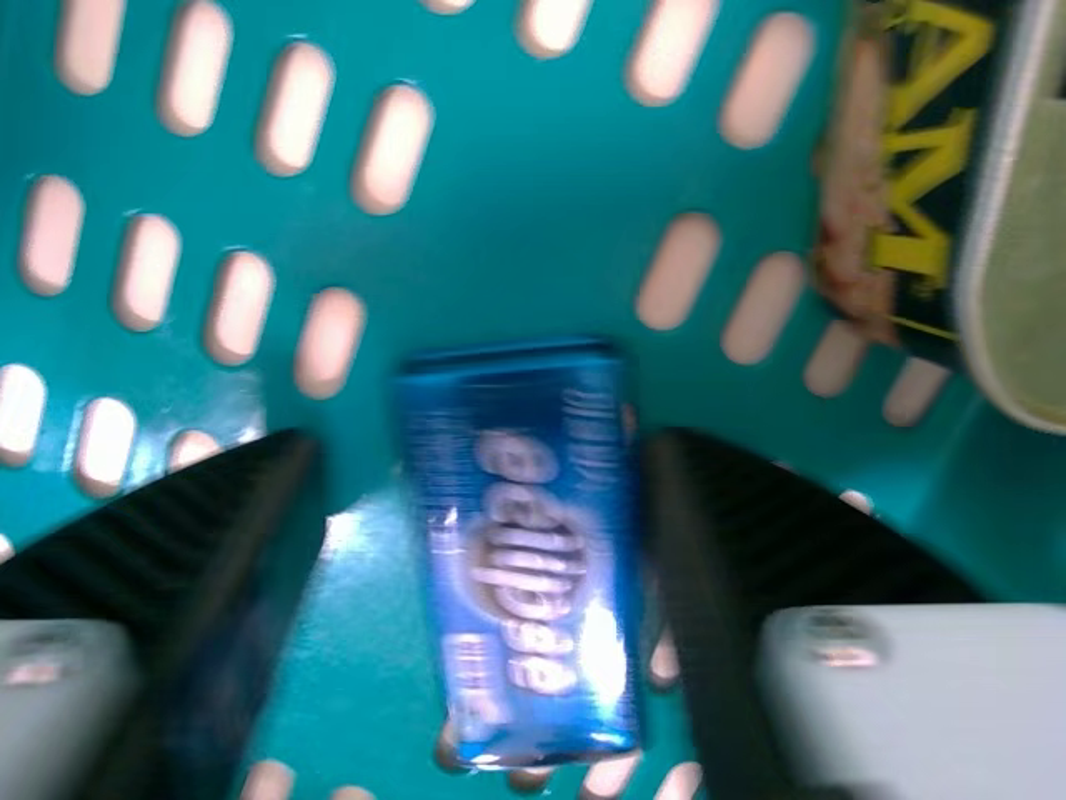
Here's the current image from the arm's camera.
### What's your best estimate of how long the blue box is?
approx. 8.5 cm

### Determine the physical width of the blue box.
approx. 4.0 cm

### How far from the camera would you say the blue box is?
approx. 12.0 cm

